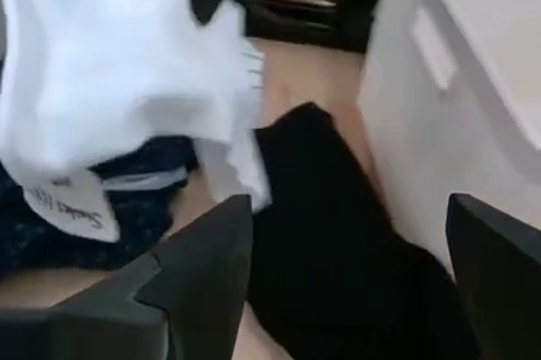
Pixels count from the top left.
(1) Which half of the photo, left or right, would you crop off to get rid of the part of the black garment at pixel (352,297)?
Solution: right
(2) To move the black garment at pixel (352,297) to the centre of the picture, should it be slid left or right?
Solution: left
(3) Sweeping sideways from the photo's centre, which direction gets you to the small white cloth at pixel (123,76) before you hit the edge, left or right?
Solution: left
